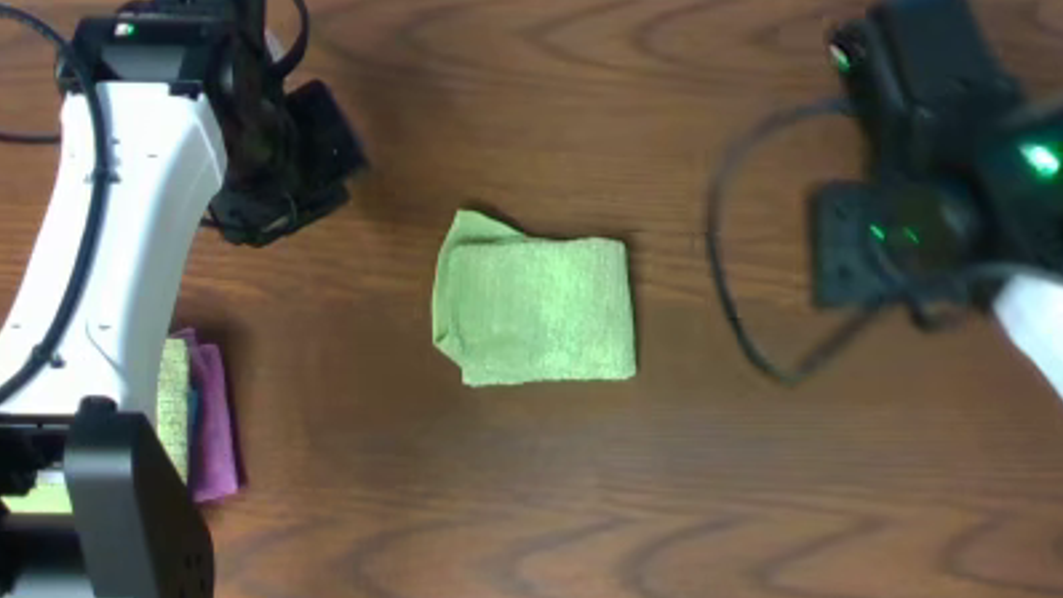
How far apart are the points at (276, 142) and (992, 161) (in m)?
0.41
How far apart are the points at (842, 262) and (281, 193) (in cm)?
33.7
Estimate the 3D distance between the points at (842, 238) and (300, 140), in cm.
32.6
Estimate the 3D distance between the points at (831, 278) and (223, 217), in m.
0.38
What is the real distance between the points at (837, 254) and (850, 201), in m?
0.03
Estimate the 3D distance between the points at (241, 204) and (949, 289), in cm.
42.7
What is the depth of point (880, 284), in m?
0.64
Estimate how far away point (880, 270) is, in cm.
62.5
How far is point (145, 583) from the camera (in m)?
0.47
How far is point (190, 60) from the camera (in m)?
0.57
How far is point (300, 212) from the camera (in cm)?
75.8
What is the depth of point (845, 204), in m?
0.64
